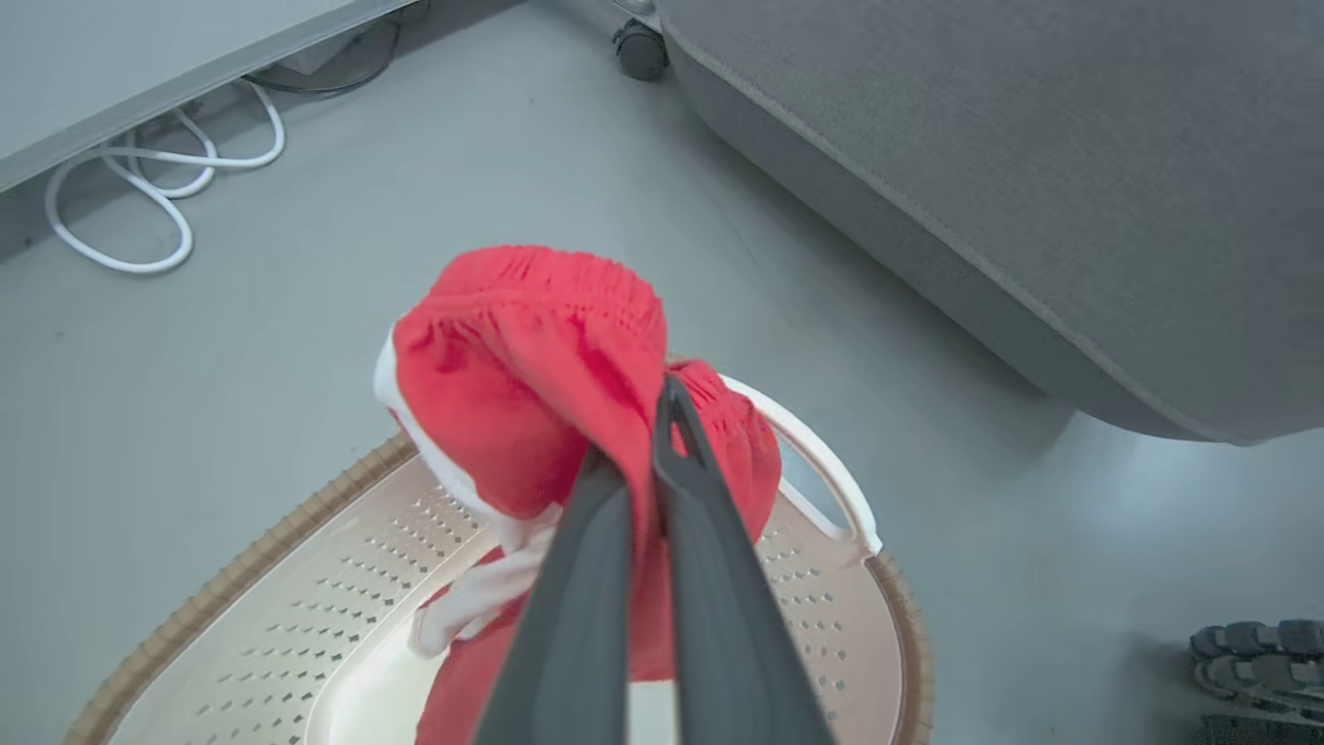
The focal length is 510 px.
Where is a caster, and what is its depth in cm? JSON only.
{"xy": [641, 48], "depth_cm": 52.9}
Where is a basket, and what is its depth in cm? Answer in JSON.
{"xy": [277, 663], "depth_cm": 23.1}
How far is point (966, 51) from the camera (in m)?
0.274
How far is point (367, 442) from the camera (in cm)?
35.2
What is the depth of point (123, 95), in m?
0.346
